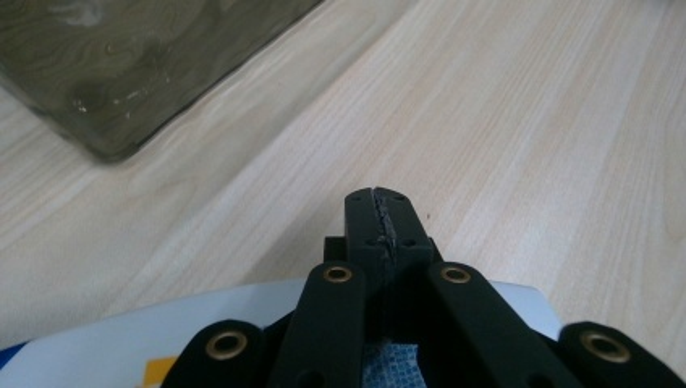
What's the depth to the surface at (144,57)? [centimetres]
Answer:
10.5cm
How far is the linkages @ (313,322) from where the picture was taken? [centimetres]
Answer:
5.8cm
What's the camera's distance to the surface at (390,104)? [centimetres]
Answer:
15.1cm
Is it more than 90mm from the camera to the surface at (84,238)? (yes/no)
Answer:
yes
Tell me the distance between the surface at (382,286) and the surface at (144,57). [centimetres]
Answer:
9.6cm
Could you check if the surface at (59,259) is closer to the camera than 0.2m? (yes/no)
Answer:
yes
